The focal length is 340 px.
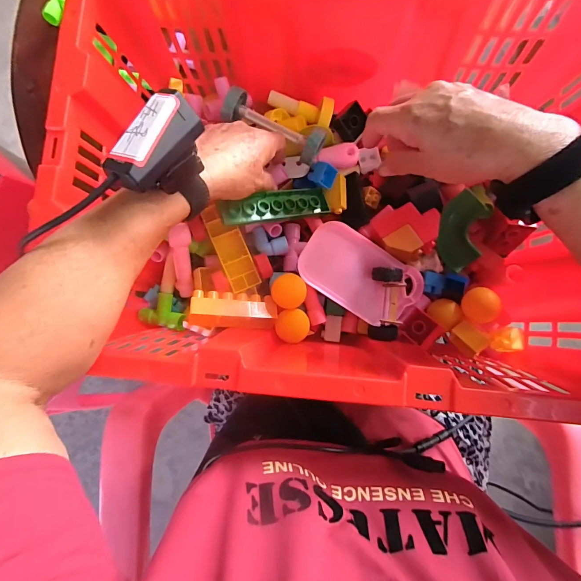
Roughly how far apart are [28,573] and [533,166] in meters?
0.336

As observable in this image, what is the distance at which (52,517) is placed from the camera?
16.8 cm

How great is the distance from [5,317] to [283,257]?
260 mm

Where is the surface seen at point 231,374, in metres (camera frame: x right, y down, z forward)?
(-0.044, 0.062, 0.252)

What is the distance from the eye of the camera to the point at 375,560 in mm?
207

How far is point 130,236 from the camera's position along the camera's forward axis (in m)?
0.246

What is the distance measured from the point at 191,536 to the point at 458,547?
6.67 inches

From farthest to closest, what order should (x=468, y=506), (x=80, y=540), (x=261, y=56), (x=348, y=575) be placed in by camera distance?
(x=261, y=56) > (x=468, y=506) > (x=348, y=575) > (x=80, y=540)

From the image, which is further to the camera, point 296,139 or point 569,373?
point 296,139

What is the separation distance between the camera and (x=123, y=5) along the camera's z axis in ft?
1.023

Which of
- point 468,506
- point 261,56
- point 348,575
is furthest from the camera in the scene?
point 261,56

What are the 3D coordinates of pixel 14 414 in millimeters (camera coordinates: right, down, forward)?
(-157, 70, 194)

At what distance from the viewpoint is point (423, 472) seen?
27.7 centimetres

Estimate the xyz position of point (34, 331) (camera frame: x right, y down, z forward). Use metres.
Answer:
(-0.158, 0.025, 0.209)

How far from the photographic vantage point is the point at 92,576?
0.167 metres

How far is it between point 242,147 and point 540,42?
29.2 centimetres

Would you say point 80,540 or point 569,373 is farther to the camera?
point 569,373

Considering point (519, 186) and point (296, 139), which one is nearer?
point (519, 186)

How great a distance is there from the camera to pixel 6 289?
0.207 metres

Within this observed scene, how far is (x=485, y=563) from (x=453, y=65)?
42.1 centimetres

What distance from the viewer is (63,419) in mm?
941

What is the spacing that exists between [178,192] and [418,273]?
0.849 feet

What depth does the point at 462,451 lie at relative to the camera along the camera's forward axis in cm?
42.6
